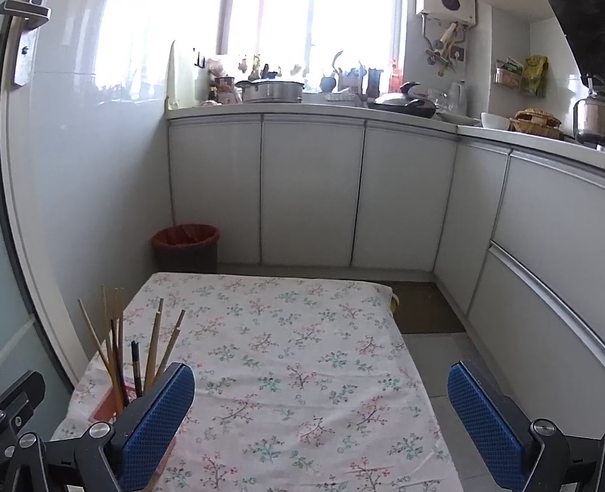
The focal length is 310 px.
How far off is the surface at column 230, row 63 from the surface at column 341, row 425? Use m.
1.786 metres.
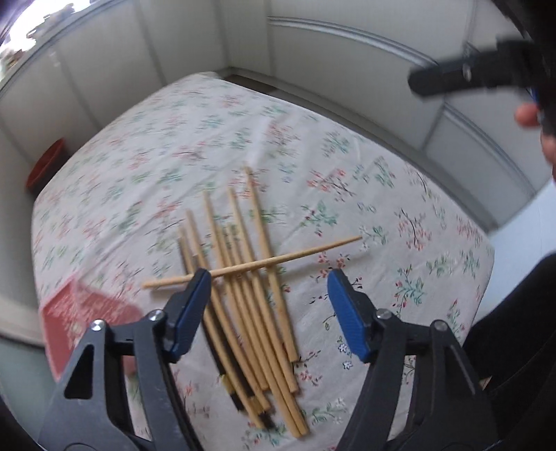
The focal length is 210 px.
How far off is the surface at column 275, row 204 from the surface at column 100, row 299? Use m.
0.209 metres.
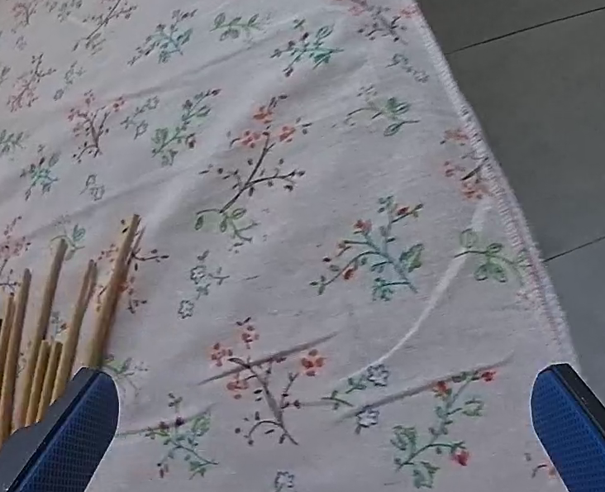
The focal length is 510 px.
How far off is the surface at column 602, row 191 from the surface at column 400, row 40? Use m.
0.364 metres.
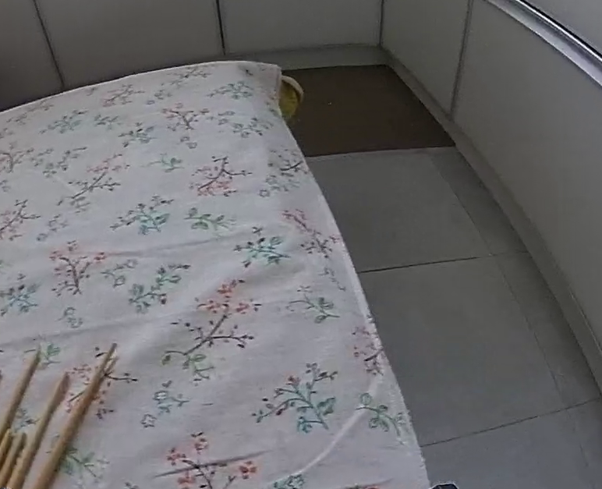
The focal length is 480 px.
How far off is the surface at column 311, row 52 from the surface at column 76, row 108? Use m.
0.791 metres.
